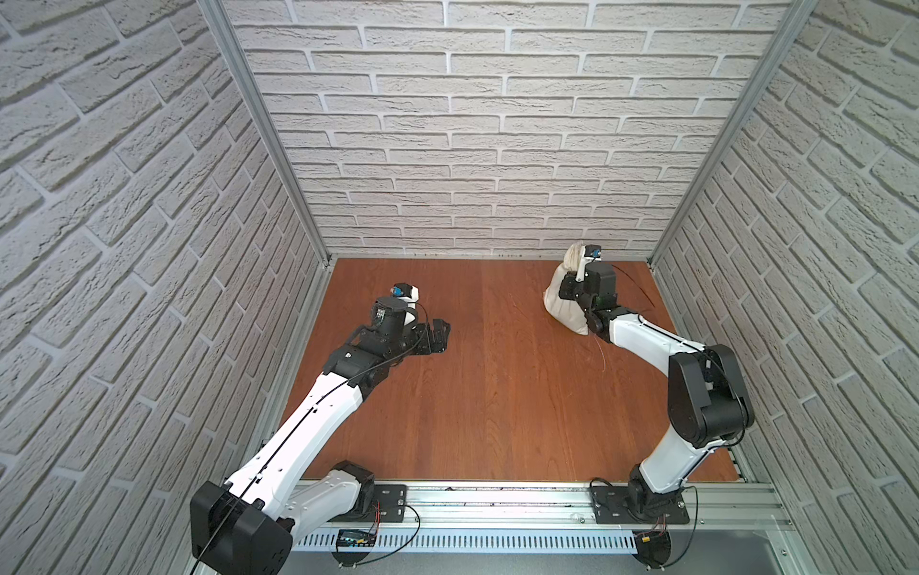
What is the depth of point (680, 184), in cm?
103.8
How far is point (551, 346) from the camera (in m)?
1.005
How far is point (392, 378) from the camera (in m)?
0.948
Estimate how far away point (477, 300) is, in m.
1.114
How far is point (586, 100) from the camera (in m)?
0.867
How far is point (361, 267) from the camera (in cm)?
118.7
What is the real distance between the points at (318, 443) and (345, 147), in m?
0.778
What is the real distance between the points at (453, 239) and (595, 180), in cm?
48.9
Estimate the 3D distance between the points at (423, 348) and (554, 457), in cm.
42.1
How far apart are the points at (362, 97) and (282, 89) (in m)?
0.194
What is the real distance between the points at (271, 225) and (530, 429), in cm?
87.1
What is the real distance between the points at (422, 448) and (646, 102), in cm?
101.1
